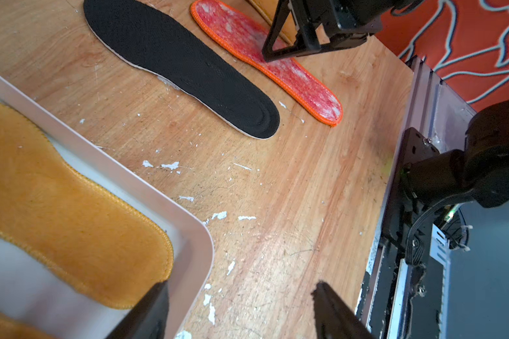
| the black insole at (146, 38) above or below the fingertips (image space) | Above |
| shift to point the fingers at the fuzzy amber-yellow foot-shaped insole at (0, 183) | Left: 6 in, up: 0 in |
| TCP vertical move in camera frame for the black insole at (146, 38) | Up |
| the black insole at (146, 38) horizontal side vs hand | Left |
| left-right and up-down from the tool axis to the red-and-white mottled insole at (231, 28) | Left: 0 in, up: 4 in |
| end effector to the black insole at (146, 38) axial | 8 in |
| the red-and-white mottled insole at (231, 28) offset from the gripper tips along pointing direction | 10 in |
